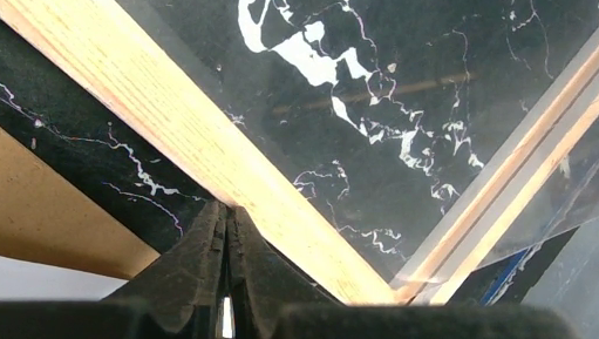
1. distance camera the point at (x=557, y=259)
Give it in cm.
~40.8 cm.
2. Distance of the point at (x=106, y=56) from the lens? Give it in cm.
~10.7 cm.
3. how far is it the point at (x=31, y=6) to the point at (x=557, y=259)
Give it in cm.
~41.1 cm.
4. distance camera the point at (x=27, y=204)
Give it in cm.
~12.3 cm.
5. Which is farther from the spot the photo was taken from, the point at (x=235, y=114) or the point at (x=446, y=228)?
The point at (x=446, y=228).
